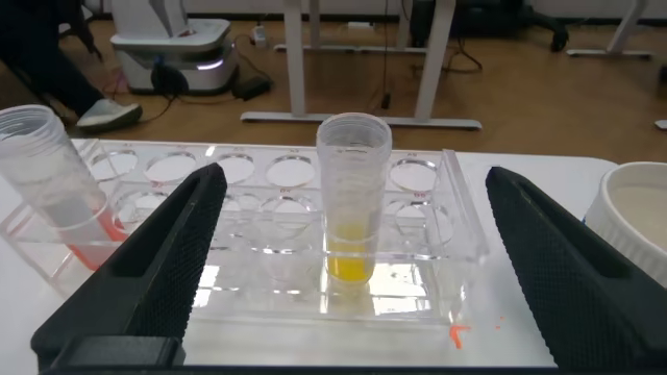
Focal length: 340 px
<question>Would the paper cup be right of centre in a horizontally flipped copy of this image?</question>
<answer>no</answer>
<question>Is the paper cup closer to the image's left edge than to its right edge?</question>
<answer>no</answer>
